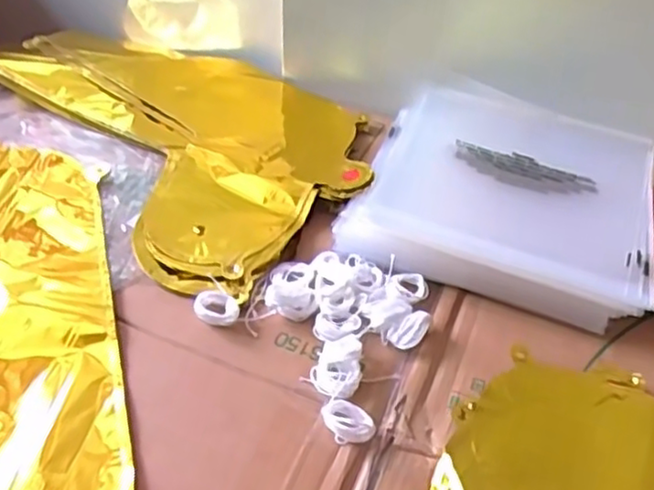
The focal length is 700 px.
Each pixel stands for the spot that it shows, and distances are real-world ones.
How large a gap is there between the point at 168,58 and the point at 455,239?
15.81 inches

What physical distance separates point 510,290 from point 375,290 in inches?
3.87

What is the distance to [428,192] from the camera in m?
0.55

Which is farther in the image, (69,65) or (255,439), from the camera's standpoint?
(69,65)

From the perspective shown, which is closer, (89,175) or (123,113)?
(89,175)

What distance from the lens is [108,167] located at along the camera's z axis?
1.986 feet

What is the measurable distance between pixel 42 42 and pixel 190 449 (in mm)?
524

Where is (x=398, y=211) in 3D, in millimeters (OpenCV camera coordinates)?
(54, -25, 527)

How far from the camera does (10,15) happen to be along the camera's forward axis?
1032 mm

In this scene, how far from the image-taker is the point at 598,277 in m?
0.50

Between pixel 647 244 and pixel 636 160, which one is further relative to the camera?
pixel 636 160

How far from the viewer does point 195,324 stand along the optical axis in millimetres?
486

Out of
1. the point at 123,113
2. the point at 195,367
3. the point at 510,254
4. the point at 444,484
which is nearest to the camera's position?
the point at 444,484

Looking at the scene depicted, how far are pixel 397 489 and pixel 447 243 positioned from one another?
7.27 inches

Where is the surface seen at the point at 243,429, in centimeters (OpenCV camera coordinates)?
(-5.1, 11.3, 42.8)

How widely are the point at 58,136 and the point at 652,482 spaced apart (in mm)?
549

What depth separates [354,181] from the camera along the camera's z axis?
1.885 feet

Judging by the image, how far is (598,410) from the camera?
434 mm

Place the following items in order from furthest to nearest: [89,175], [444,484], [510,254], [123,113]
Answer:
[123,113] > [89,175] > [510,254] > [444,484]

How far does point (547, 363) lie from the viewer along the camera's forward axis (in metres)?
0.46

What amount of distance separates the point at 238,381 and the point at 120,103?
34.4 centimetres

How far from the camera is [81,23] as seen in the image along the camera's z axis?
111.8 cm

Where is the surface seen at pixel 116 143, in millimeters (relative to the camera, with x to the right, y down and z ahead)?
(-191, -93, 638)
